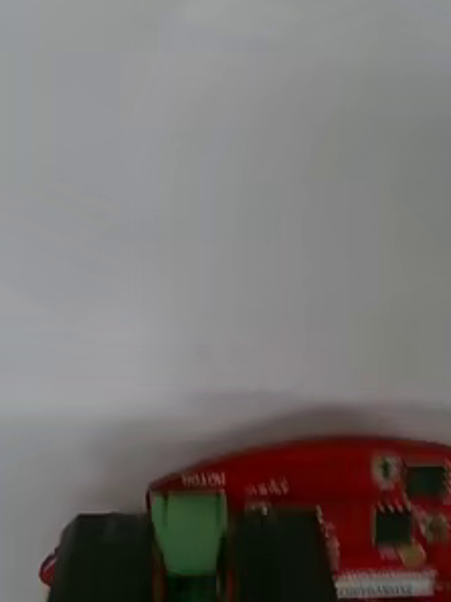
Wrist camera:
At what distance from the camera does the spot at pixel [144, 89] appear? Round it.
11 centimetres
What is the direct line distance between the spot at pixel [296, 11] and the spot at pixel [122, 275]? Round it.
5 centimetres
which of the spot at pixel [443, 41] and the spot at pixel [15, 534] does the camera see from farther away
The spot at pixel [15, 534]
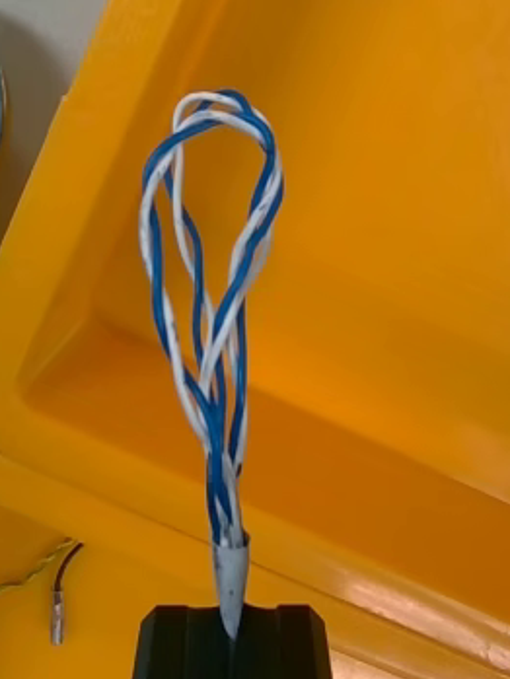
At what distance from the camera does the spot at pixel [215, 144] appear? Round it.
24 centimetres
What is the direct line distance between the spot at pixel [215, 144] and the spot at pixel [473, 135]? Round it.
8 centimetres
which of the spot at pixel [203, 178] and the spot at pixel [84, 142] does the camera see from farther away
The spot at pixel [203, 178]
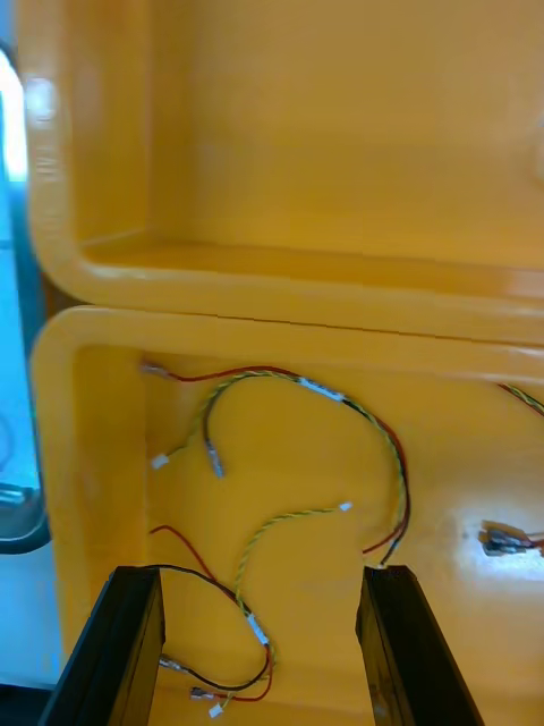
At what distance from the camera does the spot at pixel [262, 15] appear? Round it.
18 centimetres
What is the direct line distance between the spot at pixel [262, 15] and the spot at pixel [117, 452]? Round it.
20 centimetres
which of the spot at pixel [84, 542] and the spot at pixel [345, 322] does the camera see from farther away
The spot at pixel [84, 542]
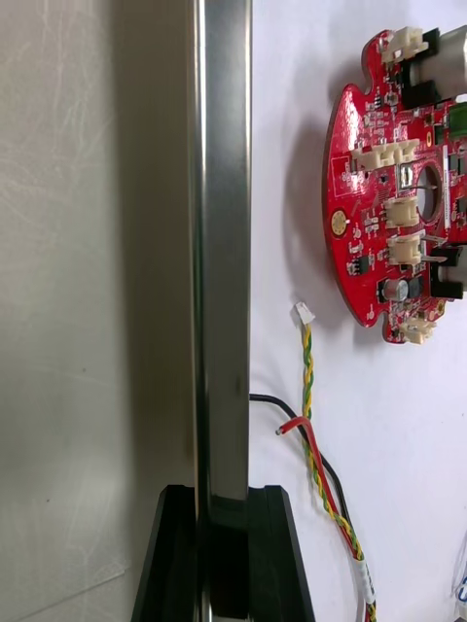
At what distance from the camera does the spot at pixel [396, 248] appear? Round it.
12 centimetres
What is the direct line distance between the spot at pixel [391, 186] and the spot at pixel [378, 340]? Round it.
6 centimetres
